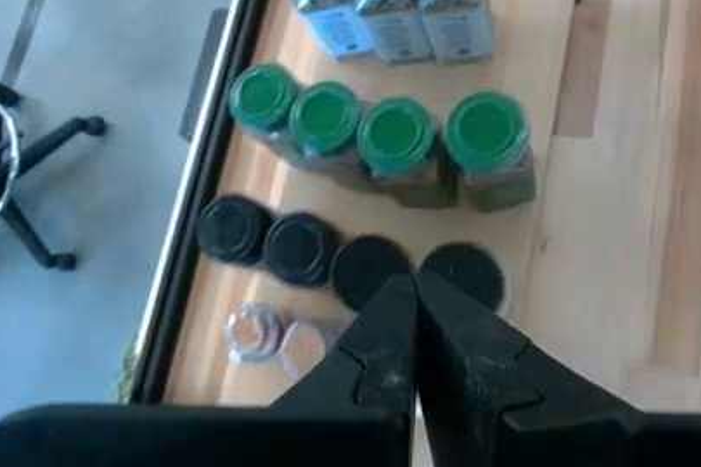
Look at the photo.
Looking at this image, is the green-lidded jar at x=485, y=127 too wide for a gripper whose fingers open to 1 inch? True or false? true
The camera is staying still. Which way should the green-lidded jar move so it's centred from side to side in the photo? left
